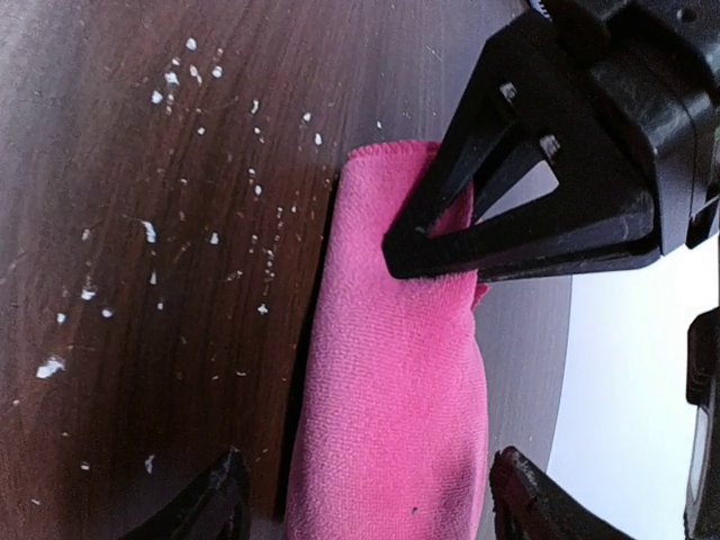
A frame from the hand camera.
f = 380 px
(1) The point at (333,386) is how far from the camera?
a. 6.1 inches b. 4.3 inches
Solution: b
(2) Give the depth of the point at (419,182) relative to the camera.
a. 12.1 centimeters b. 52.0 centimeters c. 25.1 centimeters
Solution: a
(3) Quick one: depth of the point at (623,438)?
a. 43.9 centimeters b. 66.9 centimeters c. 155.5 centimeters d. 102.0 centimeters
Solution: a
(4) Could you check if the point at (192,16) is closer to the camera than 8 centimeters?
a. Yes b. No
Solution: b
